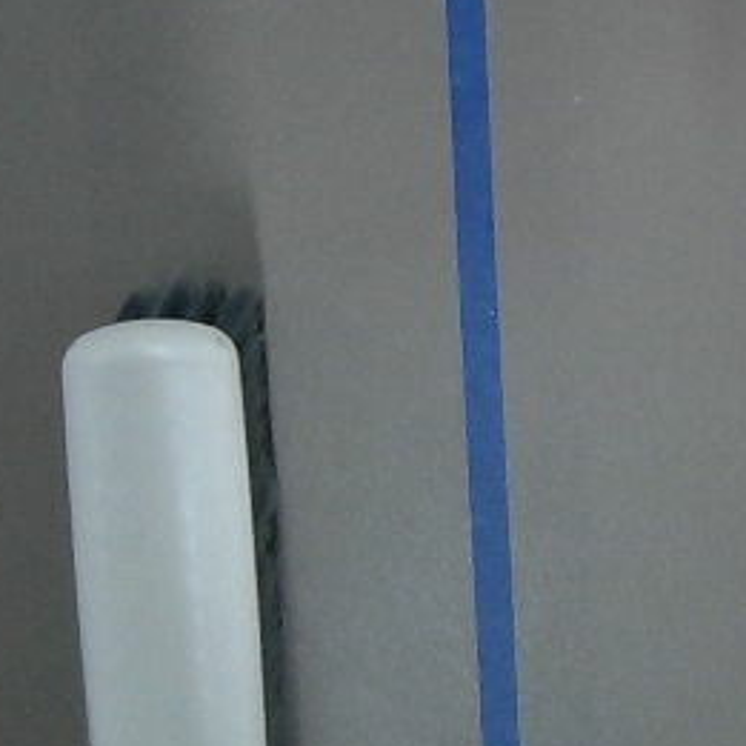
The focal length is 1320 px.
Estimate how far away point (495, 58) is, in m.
0.338
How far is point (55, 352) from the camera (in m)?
0.336
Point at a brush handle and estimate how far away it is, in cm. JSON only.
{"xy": [161, 498], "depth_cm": 28.5}
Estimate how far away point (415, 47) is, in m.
0.336
